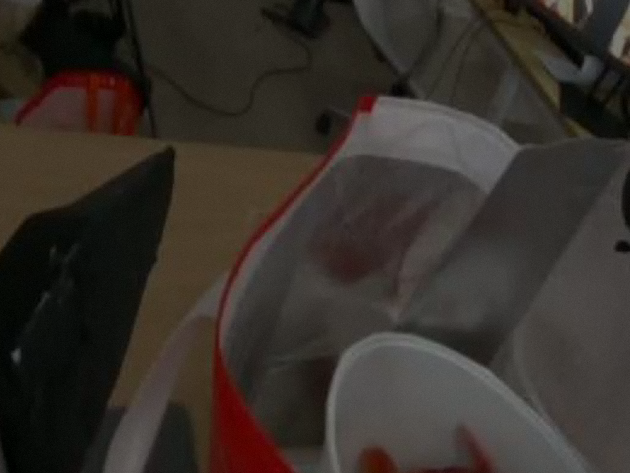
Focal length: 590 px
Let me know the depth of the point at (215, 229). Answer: Close to 63.3 cm.
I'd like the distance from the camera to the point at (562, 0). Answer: Maybe 114.4 cm.
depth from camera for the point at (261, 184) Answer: Approximately 70.6 cm.
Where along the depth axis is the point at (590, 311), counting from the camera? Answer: It's about 36.3 cm away.
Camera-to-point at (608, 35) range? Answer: That's 113.1 cm.
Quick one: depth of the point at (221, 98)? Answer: I'd say 225.5 cm.
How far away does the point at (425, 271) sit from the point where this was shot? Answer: Close to 34.5 cm.
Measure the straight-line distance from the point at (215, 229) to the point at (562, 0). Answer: approx 87.1 cm
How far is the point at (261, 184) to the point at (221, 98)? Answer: Around 161.4 cm.
